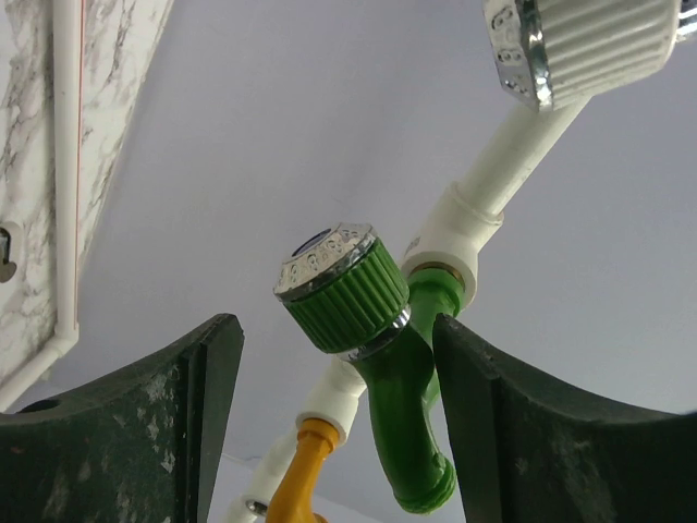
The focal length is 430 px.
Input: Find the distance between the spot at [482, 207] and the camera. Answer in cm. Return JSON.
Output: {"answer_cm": 21.0}
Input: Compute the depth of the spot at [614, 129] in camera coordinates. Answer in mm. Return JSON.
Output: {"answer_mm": 596}
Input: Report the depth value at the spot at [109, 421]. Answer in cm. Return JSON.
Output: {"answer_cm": 6.8}
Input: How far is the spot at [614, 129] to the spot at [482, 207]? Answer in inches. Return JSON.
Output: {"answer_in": 20.5}
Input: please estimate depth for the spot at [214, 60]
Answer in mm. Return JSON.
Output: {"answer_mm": 604}
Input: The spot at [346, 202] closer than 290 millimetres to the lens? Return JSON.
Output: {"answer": false}
